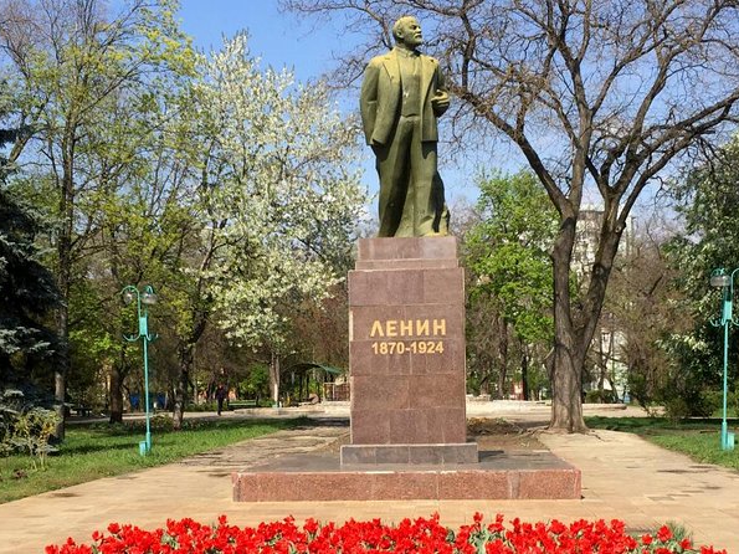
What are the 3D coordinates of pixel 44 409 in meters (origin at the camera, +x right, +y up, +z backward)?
(-6.41, -2.60, -16.93)

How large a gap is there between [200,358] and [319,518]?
3822cm

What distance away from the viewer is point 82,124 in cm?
2297

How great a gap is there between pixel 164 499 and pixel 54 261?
1405cm

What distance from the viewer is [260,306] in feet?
86.6

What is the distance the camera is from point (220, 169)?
26.6m

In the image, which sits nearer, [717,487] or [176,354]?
[717,487]

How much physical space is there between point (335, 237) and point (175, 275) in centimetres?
507

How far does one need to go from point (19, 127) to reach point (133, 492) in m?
11.3

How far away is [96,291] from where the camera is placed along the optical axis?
2736cm

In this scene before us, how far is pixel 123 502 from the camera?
34.2 feet

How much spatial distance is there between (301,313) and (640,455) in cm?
1536

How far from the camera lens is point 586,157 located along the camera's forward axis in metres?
20.9

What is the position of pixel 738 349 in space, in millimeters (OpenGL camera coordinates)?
(10781, -2124, -24768)

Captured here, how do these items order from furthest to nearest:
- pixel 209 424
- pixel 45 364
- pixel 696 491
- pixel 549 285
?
pixel 549 285 → pixel 209 424 → pixel 45 364 → pixel 696 491

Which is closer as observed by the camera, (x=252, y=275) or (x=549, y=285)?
(x=252, y=275)

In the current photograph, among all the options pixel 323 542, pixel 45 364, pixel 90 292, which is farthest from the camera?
pixel 90 292

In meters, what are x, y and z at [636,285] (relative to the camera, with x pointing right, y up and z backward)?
(13.35, -0.40, -42.46)

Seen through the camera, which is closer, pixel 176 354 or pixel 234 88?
pixel 234 88

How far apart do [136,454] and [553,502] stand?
37.1ft

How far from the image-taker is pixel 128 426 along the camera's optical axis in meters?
29.2

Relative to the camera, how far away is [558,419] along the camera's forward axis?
20937mm

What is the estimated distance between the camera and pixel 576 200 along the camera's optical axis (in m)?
20.9
